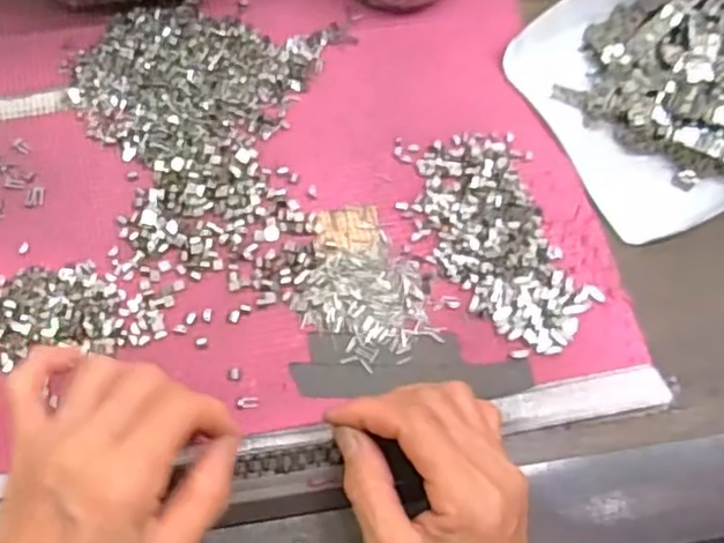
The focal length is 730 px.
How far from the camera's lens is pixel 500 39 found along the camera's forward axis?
0.48 meters

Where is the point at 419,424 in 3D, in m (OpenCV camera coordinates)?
(0.023, 0.065, 0.314)

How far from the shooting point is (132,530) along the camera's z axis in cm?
26.1

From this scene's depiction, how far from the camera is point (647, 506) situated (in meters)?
0.39

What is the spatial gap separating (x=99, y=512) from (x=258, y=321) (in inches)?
5.90

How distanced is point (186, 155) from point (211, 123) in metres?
0.03

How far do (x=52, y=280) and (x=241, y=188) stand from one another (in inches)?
4.53

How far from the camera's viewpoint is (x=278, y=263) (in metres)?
0.40

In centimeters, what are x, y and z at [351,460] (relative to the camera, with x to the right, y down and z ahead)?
(-0.6, 8.6, 33.0)

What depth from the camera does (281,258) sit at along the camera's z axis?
0.40m

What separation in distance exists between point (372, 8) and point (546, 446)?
0.28m

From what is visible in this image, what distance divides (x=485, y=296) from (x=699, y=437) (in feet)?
0.42

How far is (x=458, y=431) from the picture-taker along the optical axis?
12.79 inches

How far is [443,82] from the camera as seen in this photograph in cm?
46.3

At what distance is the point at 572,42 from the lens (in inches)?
19.17

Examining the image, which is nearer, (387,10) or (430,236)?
(430,236)

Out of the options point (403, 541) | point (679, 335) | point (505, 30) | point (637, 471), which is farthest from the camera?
point (505, 30)

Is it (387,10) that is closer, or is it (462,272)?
(462,272)

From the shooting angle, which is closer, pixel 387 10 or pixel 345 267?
pixel 345 267

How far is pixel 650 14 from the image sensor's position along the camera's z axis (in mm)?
480

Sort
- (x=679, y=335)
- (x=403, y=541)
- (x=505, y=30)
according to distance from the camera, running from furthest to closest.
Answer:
(x=505, y=30) > (x=679, y=335) > (x=403, y=541)

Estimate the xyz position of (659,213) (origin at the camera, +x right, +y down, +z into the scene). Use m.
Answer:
(0.167, -0.032, 0.458)

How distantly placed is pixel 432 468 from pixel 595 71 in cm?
29.1
